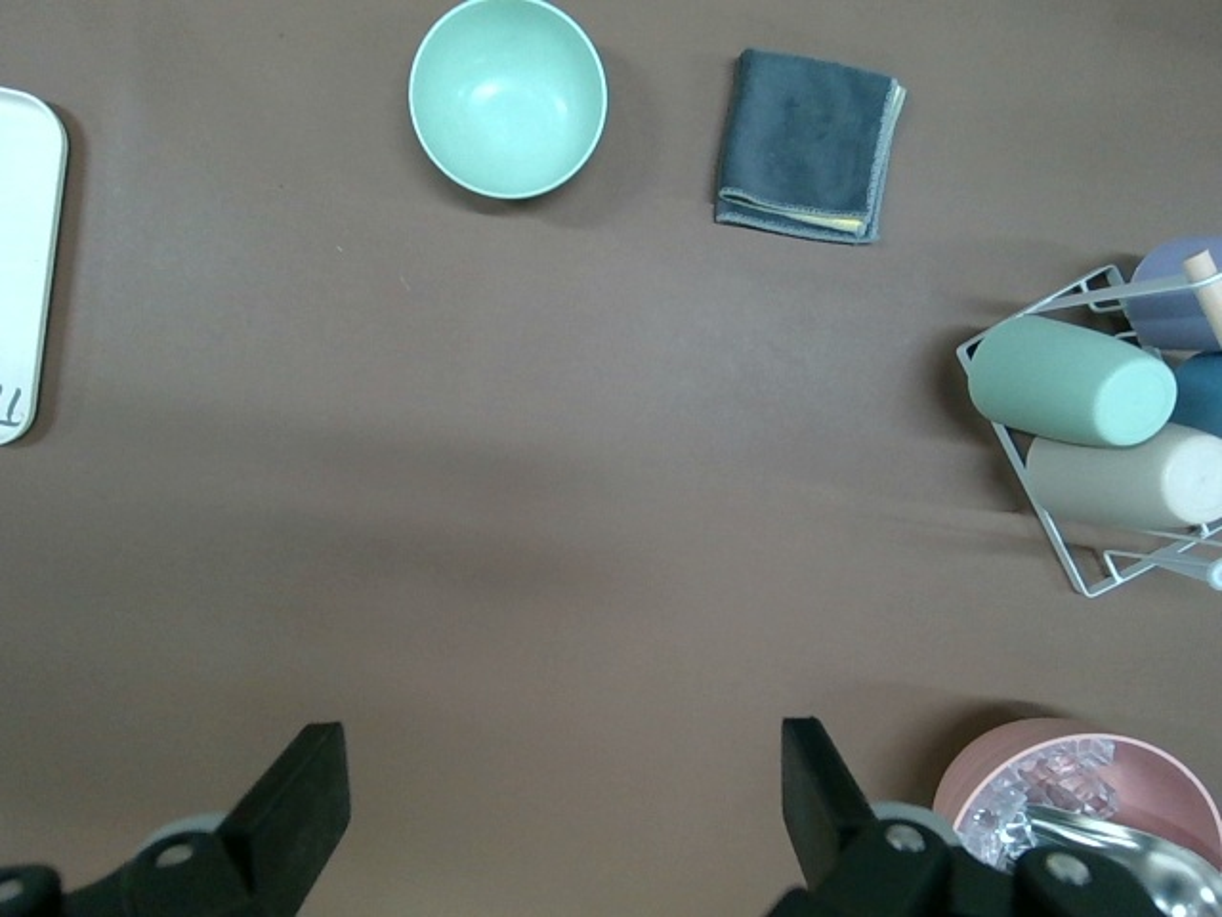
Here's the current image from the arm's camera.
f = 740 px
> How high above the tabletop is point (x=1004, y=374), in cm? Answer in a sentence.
Relative to the tabletop, the height of point (x=1004, y=374) is 8.3 cm.
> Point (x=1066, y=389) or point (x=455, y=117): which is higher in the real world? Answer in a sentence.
Of point (x=1066, y=389) and point (x=455, y=117), point (x=1066, y=389) is higher.
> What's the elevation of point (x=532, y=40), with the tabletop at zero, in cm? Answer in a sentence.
Point (x=532, y=40) is 2.1 cm above the tabletop.
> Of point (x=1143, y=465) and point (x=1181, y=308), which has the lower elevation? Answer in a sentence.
The one that's lower is point (x=1181, y=308).
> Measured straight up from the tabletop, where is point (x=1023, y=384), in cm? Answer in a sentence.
Relative to the tabletop, the height of point (x=1023, y=384) is 9.8 cm.
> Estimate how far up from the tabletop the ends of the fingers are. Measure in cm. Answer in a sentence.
The fingertips are 41.7 cm off the tabletop.
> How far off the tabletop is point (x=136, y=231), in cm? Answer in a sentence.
Relative to the tabletop, the height of point (x=136, y=231) is 0.0 cm.
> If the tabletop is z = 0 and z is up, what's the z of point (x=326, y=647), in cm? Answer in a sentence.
Relative to the tabletop, the height of point (x=326, y=647) is 0.0 cm.
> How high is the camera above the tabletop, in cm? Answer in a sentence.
The lens's height over the tabletop is 57.4 cm.
